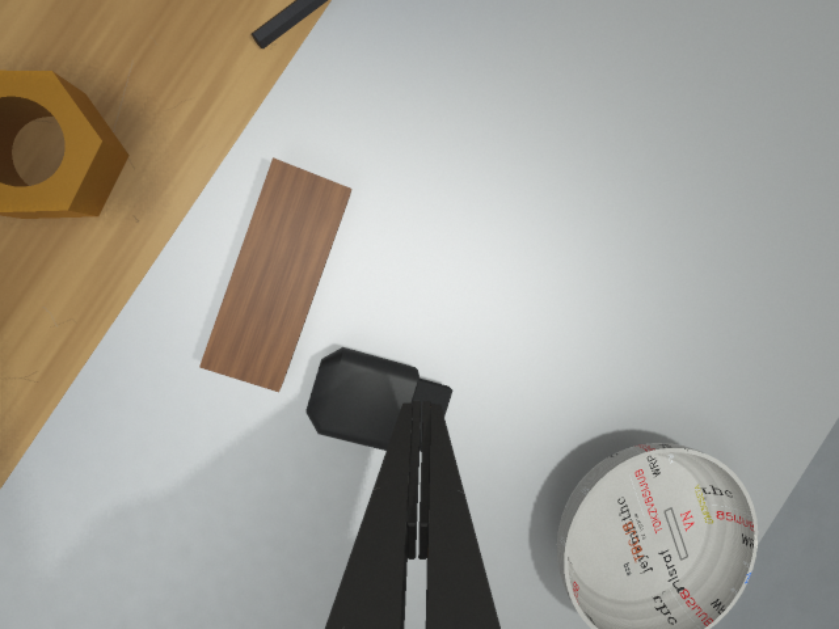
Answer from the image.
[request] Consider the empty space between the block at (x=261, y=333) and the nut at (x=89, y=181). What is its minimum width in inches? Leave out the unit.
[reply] 1.7
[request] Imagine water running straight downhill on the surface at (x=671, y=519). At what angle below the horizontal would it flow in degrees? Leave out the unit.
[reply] 0
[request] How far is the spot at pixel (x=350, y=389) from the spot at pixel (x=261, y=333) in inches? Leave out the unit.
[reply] 1.3
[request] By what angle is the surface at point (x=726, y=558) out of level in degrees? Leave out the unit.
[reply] 69
